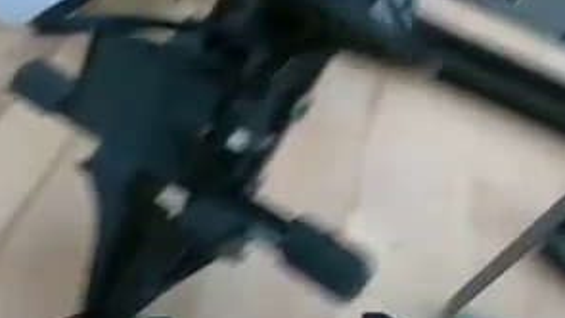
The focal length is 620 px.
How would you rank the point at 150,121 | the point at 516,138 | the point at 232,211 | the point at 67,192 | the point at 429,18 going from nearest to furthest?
the point at 150,121, the point at 232,211, the point at 67,192, the point at 516,138, the point at 429,18

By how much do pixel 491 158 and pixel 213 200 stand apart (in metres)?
0.37

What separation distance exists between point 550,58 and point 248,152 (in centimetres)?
55.4

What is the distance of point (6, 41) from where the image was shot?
430 mm

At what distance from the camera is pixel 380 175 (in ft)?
1.58

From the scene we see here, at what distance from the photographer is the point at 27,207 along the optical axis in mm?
339

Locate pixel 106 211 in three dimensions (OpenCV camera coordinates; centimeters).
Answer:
(-7.6, 2.2, 25.7)

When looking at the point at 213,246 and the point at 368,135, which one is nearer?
the point at 213,246

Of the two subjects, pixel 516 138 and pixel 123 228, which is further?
pixel 516 138

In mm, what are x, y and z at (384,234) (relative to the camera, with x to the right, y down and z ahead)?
(68, 53, 437)

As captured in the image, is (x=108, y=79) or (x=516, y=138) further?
(x=516, y=138)

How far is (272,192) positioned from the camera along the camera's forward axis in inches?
16.70

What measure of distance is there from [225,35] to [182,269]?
0.10 meters

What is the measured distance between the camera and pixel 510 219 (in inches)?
19.81

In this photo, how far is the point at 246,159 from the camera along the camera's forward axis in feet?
0.81

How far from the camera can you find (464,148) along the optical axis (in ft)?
1.80

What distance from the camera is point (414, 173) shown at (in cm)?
49.7

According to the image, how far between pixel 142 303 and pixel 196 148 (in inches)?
3.60

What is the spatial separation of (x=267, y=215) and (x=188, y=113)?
5.8 cm

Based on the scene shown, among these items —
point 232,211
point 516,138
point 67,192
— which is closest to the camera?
point 232,211

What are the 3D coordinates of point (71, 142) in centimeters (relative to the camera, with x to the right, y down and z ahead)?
(-13.5, -1.1, 38.6)

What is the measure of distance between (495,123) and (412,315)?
0.856 feet

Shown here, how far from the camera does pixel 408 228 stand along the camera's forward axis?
17.73 inches
